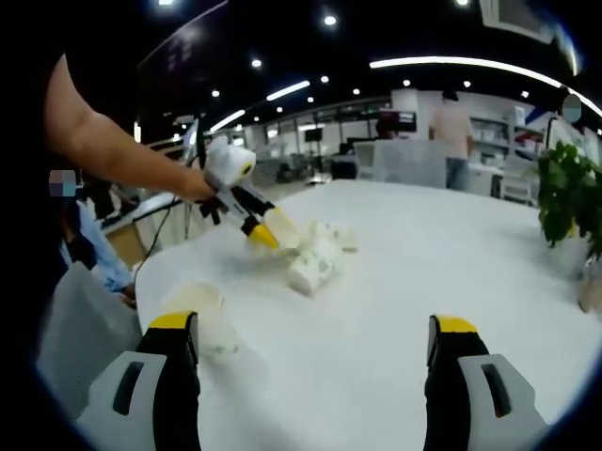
- What depth does the camera see the spot at (313, 366) at, in metres?
- That's 0.190 m.
- how far apart the spot at (237, 358) and the spot at (203, 273)
In metres, please.
- ~0.249 m
- Compare the depth of the spot at (269, 131) and the spot at (245, 341). Which is farther?
- Farther: the spot at (269, 131)
- Give me the range from the camera to the spot at (467, 309). In metres, please.
- Looks like 0.215 m.
- Which one is closer to the lens, the spot at (203, 273) or the spot at (237, 358), in this image?
- The spot at (237, 358) is in front.
- dist the spot at (346, 284) to the spot at (313, 366), in metres?
- Around 0.163 m, point to point.
- Along the viewing direction, how far away is the spot at (346, 284), in metres?
- I'd say 0.329 m.
